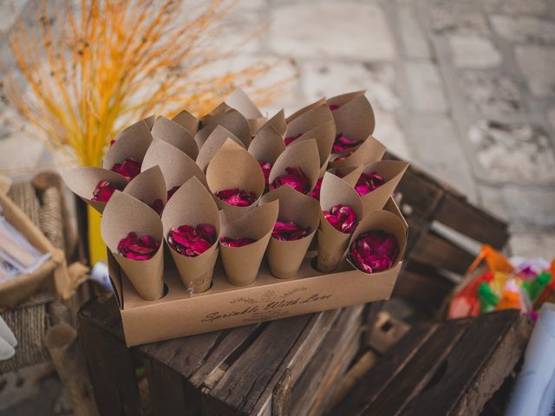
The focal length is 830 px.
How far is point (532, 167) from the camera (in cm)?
195.4
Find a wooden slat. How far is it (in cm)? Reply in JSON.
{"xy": [473, 222], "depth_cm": 142.3}
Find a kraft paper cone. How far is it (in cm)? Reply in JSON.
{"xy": [192, 215], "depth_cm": 94.7}
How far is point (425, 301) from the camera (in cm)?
160.7
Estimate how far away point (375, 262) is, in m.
0.969
